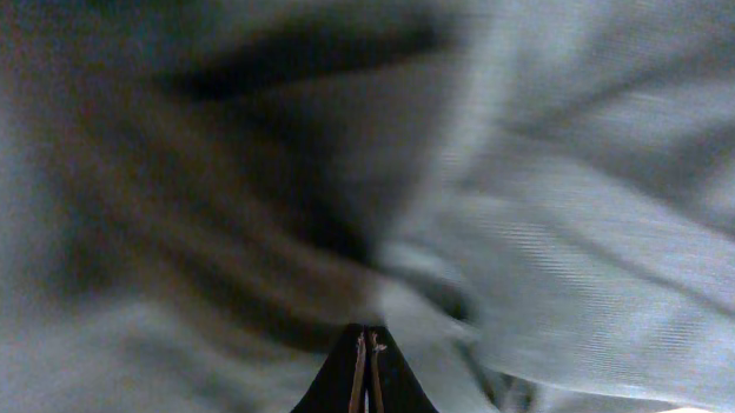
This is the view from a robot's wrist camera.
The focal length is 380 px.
How much more distant than the spot at [234, 45] is the spot at [593, 315]? A rough figure will do. Reply in plain English.
Answer:
The camera's distance to the spot at [593, 315] is greater than its distance to the spot at [234, 45] by 37 millimetres.
Estimate how far from the lens the spot at [156, 272] is. A rough figure will do. Reply in plain English.
Answer:
Along the camera's viewing axis, the spot at [156, 272] is 113 millimetres out.
Given 200 millimetres, is the spot at [524, 304] nearer the camera than that? (Y/N)
Answer:
Y
Please report the distance between the lens and the spot at [226, 111]. A rough figure will do. Reply in plain English.
Answer:
Relative to the camera, the spot at [226, 111] sits at a depth of 100 millimetres.
In this picture, how far from the camera is the spot at [703, 97]? A rough figure will do. Reply in plain English.
Answer:
The distance between the lens and the spot at [703, 97] is 109 millimetres.
Give the depth of the spot at [144, 248] relative to the camera. A rough figure will do. Reply in plain English.
Answer:
In this image, the depth of the spot at [144, 248] is roughly 110 millimetres.
